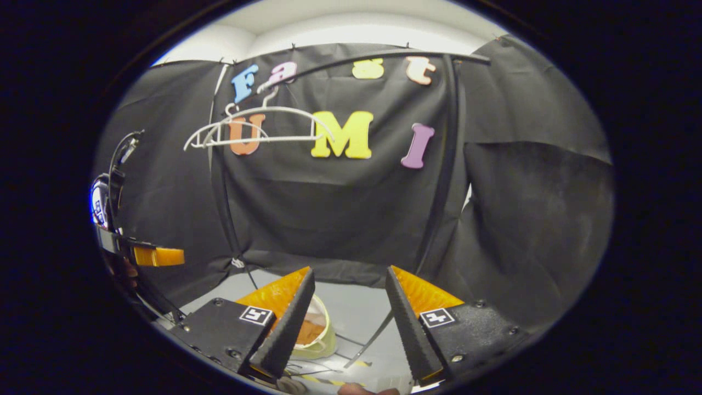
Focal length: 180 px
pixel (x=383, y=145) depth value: 983 mm.
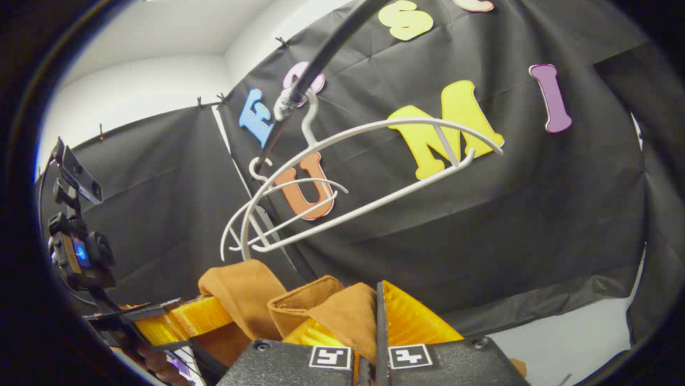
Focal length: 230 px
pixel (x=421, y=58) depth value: 694 mm.
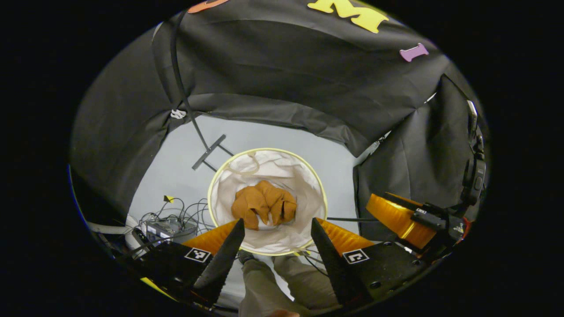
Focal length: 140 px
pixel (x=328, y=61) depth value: 453 mm.
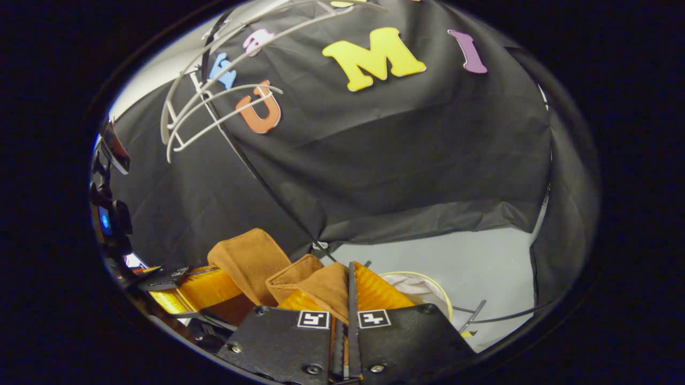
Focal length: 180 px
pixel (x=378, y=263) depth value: 1110 mm.
